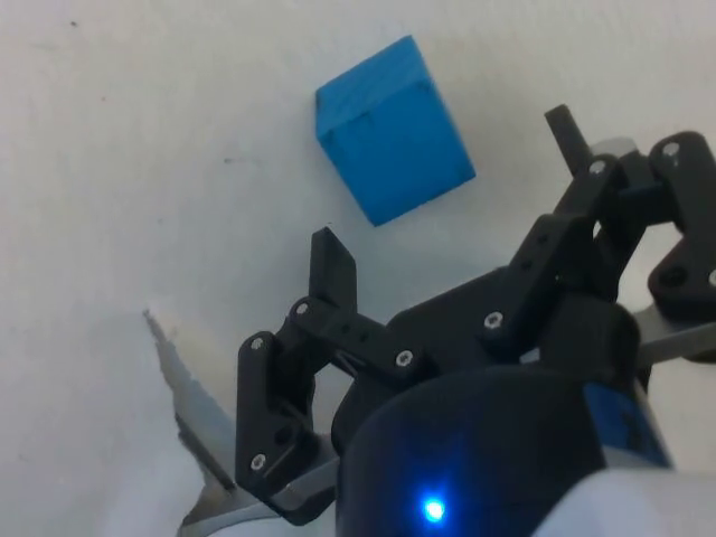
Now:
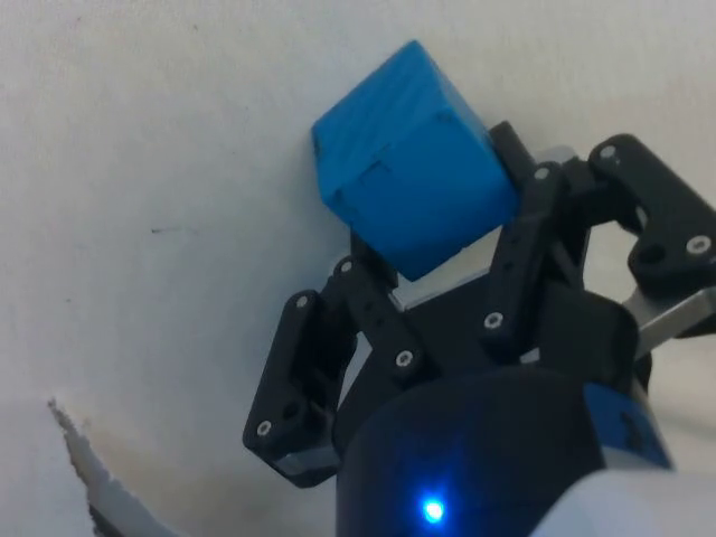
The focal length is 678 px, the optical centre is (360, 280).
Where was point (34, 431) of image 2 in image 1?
[131, 337]
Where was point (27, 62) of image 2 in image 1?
[130, 17]
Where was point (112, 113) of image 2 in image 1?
[194, 59]
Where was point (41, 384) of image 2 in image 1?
[138, 295]
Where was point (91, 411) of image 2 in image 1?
[177, 321]
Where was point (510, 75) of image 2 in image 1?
[522, 21]
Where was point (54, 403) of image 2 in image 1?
[148, 312]
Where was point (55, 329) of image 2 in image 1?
[149, 246]
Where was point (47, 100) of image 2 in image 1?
[145, 48]
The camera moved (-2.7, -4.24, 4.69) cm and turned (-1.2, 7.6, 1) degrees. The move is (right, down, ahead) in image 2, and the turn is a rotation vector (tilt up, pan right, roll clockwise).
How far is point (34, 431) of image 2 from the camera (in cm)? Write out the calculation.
In image 1: (131, 337)
Lens distortion: small
With the camera's turn undone = (131, 337) rotated by (1.2, -7.6, -1) degrees = (27, 331)
Disparity in y = 331 − 431 = -100 px
Pixels from centre = 331 − 280 = 51 px
Depth = (focal length × move down − pixels from centre × move ahead) ÷ disparity = (678 × (-4.24) − 51 × 4.69) ÷ (-100) = (-2874.72 − 239.19) ÷ (-100) = -3113.91 ÷ (-100) = 31.1 cm
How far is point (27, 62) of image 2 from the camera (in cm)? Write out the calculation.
In image 1: (130, 17)
Lens distortion: small
With the camera's turn undone = (130, 17) rotated by (1.2, -7.6, -1) degrees = (17, -10)
Disparity in y = -10 − 62 = -72 px
Pixels from centre = -10 − 280 = -290 px
Depth = (focal length × move down − pixels from centre × move ahead) ÷ disparity = (678 × (-4.24) − (-290) × 4.69) ÷ (-72) = (-2874.72 − (-1360.1)) ÷ (-72) = -1514.62 ÷ (-72) = 21.0 cm
